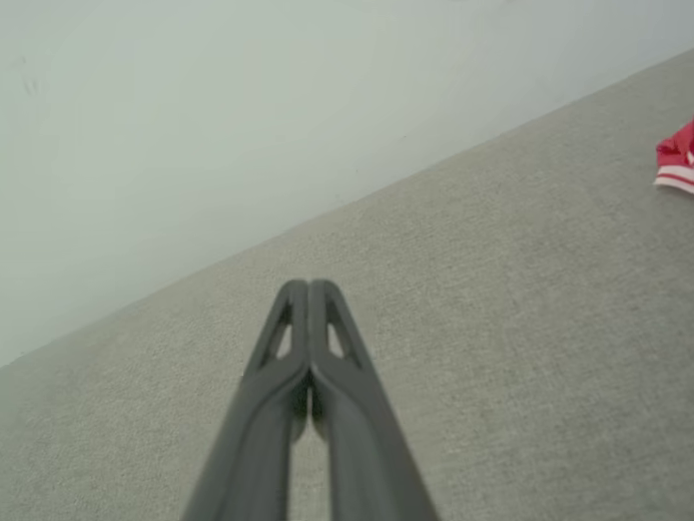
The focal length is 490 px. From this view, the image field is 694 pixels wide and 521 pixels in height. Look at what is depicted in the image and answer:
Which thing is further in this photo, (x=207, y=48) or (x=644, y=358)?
(x=207, y=48)

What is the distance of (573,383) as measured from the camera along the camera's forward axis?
211mm

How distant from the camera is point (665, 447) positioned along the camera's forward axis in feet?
0.586

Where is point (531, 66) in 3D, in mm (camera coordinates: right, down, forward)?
(205, -219, 566)

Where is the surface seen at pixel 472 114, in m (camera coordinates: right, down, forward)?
(0.147, -0.175, 0.596)

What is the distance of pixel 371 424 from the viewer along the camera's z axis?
0.219 ft

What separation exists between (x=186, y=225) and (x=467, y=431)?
55.6 cm

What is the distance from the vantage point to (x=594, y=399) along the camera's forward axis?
7.95 inches

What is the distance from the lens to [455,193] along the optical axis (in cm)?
38.1

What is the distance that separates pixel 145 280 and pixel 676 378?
0.690 m

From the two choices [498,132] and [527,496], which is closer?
[527,496]

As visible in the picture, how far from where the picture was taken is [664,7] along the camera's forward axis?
53.2cm

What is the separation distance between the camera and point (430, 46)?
21.90 inches

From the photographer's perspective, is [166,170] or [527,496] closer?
[527,496]

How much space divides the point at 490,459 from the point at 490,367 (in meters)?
0.046

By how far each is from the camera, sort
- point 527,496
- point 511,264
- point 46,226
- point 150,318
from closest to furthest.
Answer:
point 527,496 → point 511,264 → point 150,318 → point 46,226

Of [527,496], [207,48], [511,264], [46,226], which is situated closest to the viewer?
[527,496]

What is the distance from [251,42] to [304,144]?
133 millimetres

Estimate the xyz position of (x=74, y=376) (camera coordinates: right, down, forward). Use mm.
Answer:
(-259, 109, 440)

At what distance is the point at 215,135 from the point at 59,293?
1.282 feet

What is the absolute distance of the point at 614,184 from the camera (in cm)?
30.1

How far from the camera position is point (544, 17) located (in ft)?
1.770

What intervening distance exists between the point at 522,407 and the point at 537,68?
0.472 metres
